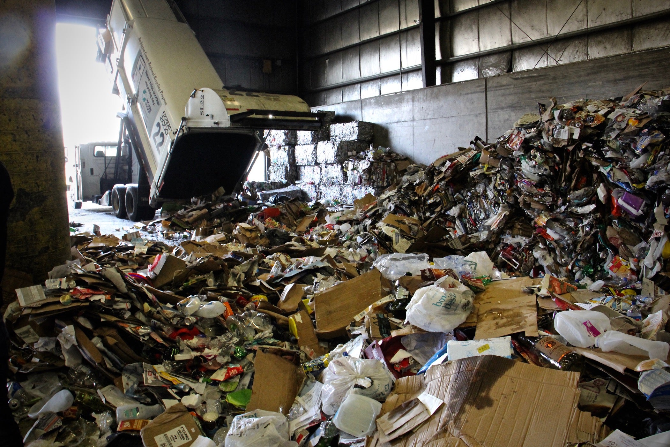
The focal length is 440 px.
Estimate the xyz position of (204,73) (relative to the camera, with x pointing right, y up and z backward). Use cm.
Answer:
(-200, 231, -677)

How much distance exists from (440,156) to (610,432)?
5.91 metres

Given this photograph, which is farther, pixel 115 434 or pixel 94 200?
pixel 94 200

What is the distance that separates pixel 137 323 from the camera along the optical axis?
2.68 meters

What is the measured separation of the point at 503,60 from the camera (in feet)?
26.9

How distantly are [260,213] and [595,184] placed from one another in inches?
188

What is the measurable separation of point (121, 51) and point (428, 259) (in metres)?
5.86

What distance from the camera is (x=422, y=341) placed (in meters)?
2.39

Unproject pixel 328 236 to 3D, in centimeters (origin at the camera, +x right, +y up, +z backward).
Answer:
(-9, -17, -592)

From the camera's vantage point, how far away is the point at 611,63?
201 inches

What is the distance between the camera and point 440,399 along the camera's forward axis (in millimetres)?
1864

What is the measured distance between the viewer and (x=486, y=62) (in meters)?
8.48

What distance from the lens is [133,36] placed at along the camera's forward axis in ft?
21.8

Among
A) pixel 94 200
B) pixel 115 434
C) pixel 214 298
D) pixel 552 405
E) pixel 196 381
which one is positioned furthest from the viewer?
pixel 94 200

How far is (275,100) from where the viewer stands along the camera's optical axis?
6.61 m

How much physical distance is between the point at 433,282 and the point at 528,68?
6.47 meters

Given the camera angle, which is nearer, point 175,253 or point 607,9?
point 175,253

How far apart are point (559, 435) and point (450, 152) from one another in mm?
5791

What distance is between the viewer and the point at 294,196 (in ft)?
28.7

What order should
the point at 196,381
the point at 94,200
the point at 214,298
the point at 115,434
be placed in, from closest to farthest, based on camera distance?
1. the point at 115,434
2. the point at 196,381
3. the point at 214,298
4. the point at 94,200

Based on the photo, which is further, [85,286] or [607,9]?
[607,9]

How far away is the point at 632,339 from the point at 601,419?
1.42 feet

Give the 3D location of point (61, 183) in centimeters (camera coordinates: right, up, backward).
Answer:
(-195, 29, -312)
